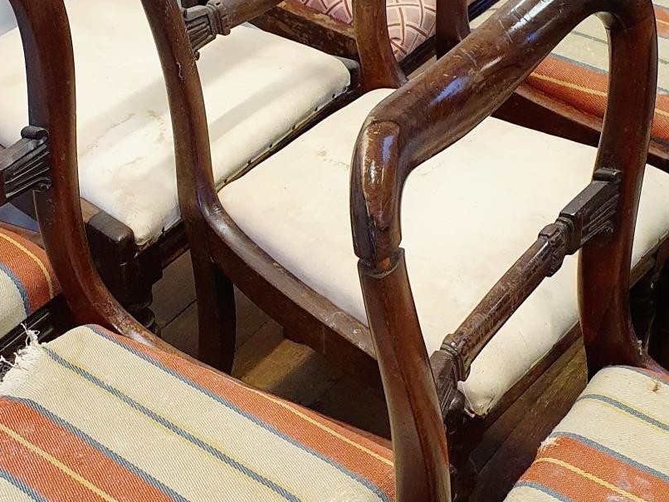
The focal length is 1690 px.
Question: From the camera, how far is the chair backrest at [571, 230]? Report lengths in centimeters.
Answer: Roughly 151.4 cm.

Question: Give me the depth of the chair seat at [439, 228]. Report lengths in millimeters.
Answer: It's roughly 1771 mm from the lens.

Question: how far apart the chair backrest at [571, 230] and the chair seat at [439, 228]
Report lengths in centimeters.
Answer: Straight line: 27.3 cm.

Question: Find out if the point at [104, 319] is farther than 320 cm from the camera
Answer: no

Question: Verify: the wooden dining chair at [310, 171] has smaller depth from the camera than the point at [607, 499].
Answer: no

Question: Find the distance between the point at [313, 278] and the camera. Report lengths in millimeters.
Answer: Roughly 1782 mm from the viewpoint.

